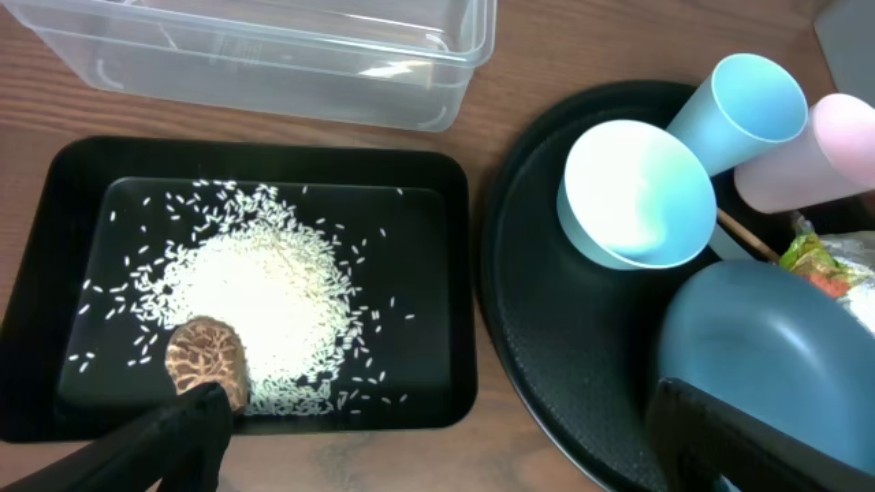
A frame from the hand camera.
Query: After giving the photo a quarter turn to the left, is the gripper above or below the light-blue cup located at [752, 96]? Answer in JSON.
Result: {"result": "below"}
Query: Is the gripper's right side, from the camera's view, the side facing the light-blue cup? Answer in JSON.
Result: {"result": "yes"}
